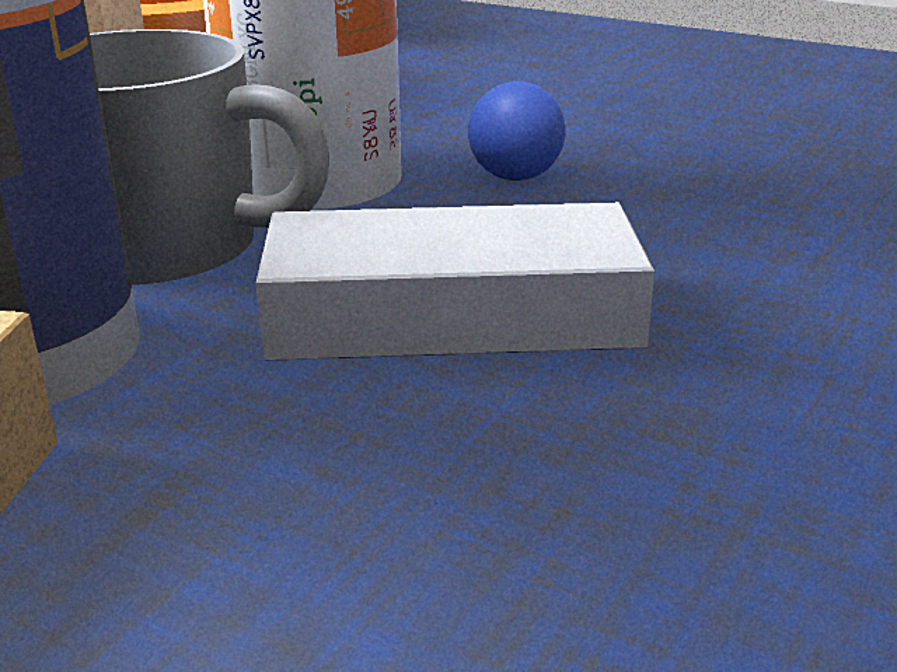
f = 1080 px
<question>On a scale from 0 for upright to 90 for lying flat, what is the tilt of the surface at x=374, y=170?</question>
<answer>0 deg</answer>
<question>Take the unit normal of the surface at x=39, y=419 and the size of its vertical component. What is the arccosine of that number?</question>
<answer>90 deg</answer>
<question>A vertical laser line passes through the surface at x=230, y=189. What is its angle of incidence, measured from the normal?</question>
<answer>87 deg</answer>
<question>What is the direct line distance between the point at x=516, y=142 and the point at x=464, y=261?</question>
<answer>11.0 centimeters</answer>
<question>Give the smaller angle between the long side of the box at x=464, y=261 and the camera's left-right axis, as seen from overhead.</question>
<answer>3 deg</answer>
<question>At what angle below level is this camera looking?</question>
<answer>29 deg</answer>
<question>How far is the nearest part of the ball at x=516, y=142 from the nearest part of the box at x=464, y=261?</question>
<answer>6.8 centimeters</answer>
